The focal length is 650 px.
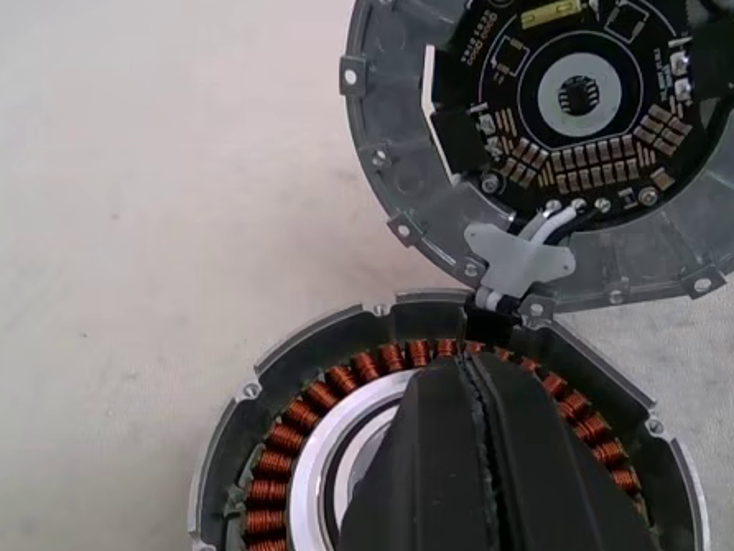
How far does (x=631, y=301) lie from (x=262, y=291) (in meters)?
0.09

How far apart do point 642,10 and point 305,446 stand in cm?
9.2

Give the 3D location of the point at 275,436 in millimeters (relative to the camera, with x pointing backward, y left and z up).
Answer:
(-118, 17, -30)

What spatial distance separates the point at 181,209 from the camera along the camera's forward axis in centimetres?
18.8

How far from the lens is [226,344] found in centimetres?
15.6

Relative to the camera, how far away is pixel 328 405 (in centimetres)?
12.2

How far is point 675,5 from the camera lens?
0.329ft

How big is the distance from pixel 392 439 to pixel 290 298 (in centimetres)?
9.7

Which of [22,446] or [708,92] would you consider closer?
[708,92]

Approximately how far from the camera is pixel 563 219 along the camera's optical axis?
0.12 metres

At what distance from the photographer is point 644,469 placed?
0.11 metres

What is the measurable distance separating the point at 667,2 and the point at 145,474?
13.0cm

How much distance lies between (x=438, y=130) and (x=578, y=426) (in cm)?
6.0

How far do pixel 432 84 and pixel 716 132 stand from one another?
49mm

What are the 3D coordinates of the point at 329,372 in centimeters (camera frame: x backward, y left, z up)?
(-12.6, 0.7, -1.9)

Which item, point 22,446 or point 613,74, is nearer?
point 613,74

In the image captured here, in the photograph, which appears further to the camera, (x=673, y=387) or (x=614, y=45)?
(x=673, y=387)

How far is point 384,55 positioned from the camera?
0.11 metres

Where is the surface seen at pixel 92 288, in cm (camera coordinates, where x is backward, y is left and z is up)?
(-17.0, 7.0, -0.4)

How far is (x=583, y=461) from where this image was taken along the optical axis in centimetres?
6.8

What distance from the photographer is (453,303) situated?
0.13 meters
